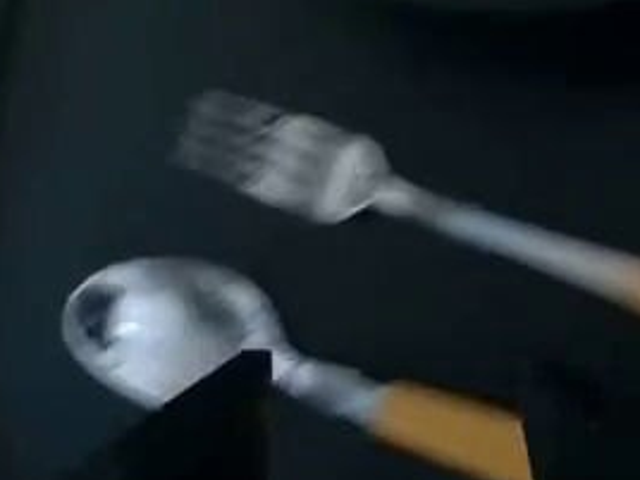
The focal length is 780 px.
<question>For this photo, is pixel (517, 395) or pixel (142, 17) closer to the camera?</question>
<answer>pixel (517, 395)</answer>
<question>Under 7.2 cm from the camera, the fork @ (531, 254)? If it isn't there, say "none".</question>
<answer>no</answer>
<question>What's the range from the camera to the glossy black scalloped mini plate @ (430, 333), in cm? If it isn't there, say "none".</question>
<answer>none</answer>
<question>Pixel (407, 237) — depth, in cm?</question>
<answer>about 19.5 cm</answer>
